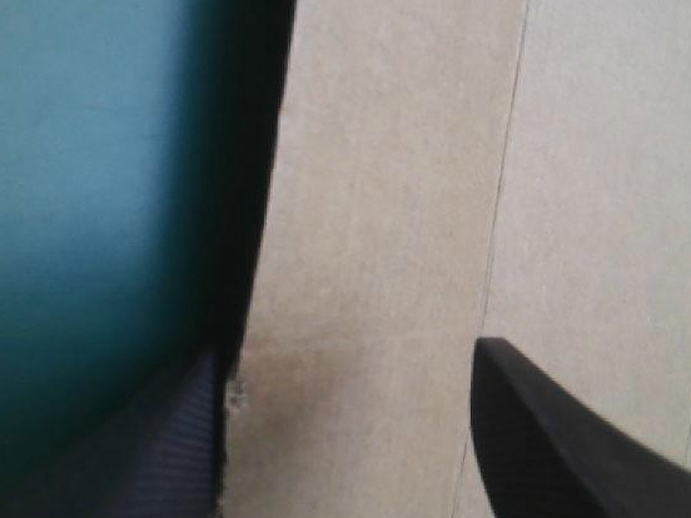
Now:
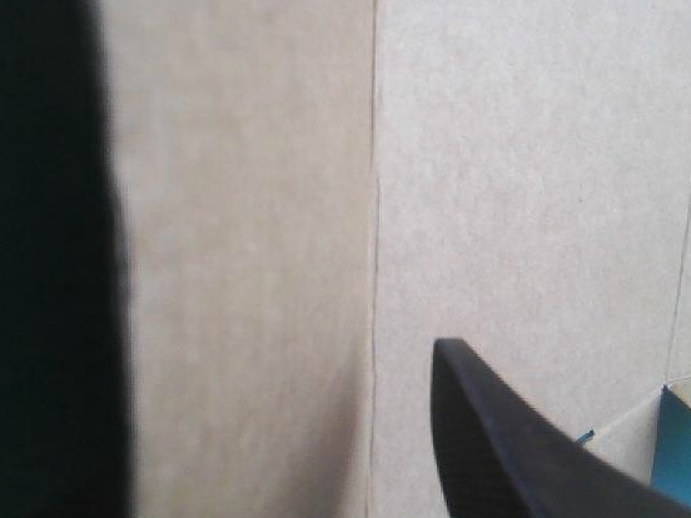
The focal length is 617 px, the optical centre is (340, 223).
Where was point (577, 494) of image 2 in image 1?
on the gripper
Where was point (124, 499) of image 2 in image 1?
on the gripper
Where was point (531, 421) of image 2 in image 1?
on the gripper
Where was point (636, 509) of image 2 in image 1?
on the gripper
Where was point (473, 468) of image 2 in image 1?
on the gripper
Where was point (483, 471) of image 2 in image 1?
on the gripper
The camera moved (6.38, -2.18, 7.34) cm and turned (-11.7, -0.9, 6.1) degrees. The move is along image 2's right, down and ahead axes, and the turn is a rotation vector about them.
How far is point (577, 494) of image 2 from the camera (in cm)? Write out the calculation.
In image 1: it moves with the camera, so can't triangulate
Depth ≈ 6.8 cm
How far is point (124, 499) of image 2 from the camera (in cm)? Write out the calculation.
In image 1: it moves with the camera, so can't triangulate
Depth ≈ 7.0 cm
